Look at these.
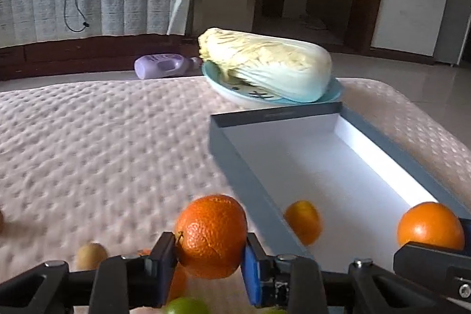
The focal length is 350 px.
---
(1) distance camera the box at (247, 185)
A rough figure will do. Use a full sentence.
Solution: Along the camera's viewing axis, the box at (247, 185) is 281 mm out.
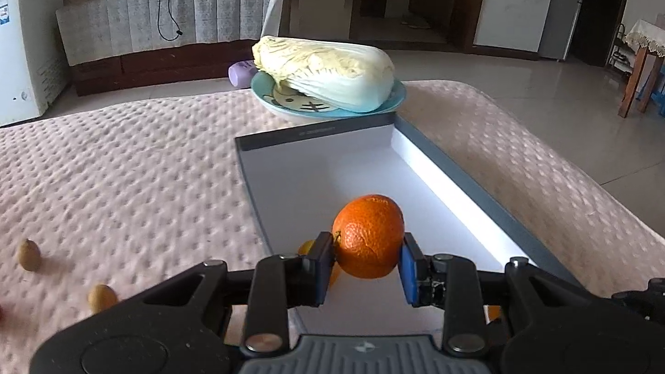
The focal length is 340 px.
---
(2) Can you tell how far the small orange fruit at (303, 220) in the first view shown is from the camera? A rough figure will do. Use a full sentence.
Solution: Measured from the camera, the small orange fruit at (303, 220) in the first view shown is 249 mm away.
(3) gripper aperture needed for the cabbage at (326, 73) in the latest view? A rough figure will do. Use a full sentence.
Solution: The cabbage at (326, 73) in the latest view measures 75 mm across.
